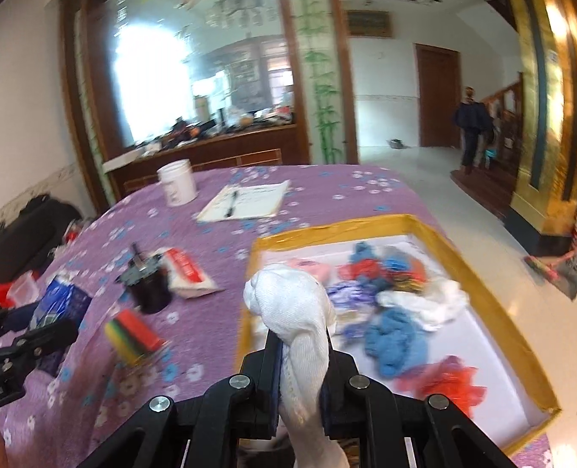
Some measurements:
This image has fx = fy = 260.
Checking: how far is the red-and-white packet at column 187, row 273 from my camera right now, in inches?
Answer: 12.5
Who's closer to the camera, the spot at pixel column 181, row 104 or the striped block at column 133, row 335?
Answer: striped block at column 133, row 335
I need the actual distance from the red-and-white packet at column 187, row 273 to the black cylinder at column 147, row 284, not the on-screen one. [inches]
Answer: 2.2
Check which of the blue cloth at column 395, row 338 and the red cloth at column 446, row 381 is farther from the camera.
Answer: blue cloth
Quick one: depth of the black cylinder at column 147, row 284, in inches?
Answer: 11.3
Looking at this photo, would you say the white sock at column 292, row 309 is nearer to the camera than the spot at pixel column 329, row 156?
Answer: yes
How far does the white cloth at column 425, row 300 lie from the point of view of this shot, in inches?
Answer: 7.8
